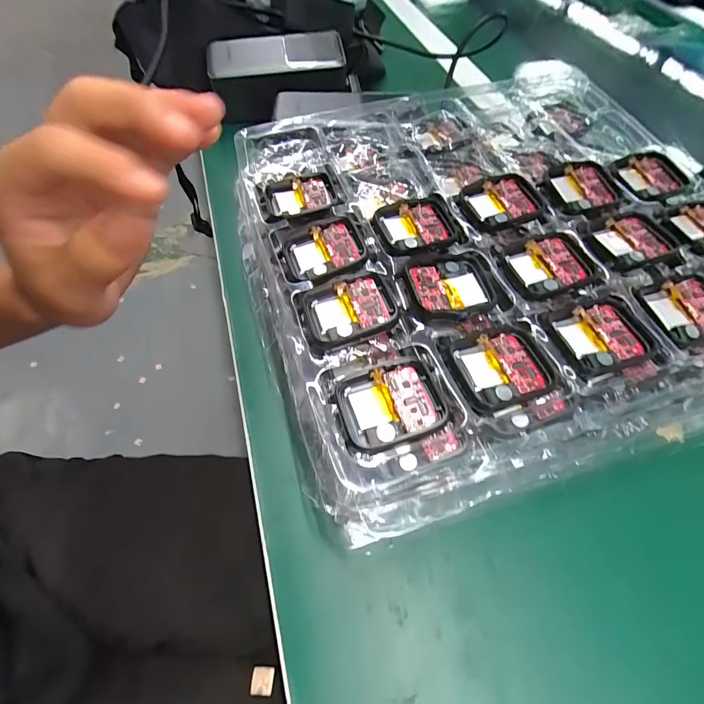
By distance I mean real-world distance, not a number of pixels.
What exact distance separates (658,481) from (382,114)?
0.999ft

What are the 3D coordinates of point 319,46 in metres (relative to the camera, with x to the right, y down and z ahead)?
(-0.038, -0.349, 0.447)

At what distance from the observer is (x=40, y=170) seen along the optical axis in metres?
0.153

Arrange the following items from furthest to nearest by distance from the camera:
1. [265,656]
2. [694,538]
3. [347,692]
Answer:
1. [265,656]
2. [694,538]
3. [347,692]

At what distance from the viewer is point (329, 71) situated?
1.310ft

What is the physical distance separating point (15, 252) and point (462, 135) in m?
0.277

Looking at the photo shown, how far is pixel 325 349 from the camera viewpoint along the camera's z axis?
18.7 centimetres

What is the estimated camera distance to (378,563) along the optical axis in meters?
0.194

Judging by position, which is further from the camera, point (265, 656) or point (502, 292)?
point (265, 656)

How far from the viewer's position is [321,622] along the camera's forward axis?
18.4 cm

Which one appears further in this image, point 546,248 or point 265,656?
point 265,656

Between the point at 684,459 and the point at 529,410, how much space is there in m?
0.124

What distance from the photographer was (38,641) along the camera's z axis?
0.291 metres

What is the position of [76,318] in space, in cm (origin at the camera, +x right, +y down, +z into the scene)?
(-14.0, -1.7, 19.9)

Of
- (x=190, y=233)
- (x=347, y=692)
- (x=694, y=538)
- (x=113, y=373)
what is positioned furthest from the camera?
(x=190, y=233)

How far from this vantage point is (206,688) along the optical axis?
0.922 ft

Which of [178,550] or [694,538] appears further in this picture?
[178,550]

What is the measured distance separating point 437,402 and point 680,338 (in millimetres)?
129

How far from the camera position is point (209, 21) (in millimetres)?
366

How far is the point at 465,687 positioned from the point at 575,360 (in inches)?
6.06

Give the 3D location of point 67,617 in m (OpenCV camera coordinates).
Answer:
(-0.209, 0.195, 0.287)

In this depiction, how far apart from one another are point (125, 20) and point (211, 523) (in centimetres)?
57.7

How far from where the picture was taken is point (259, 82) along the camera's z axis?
1.285 ft
